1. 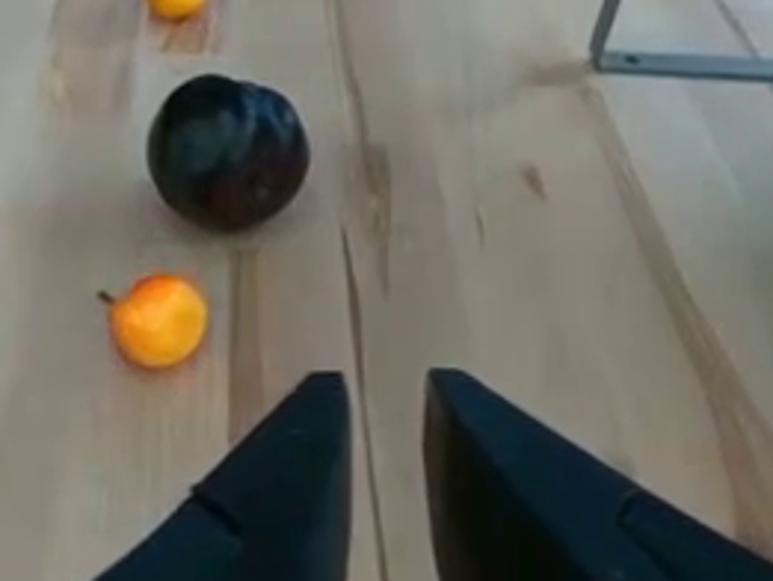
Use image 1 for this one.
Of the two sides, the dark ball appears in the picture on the left.
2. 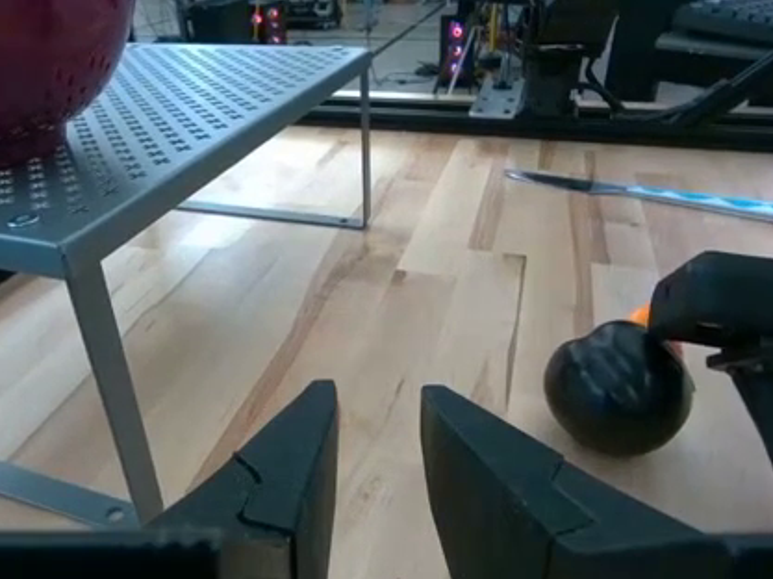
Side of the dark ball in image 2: right.
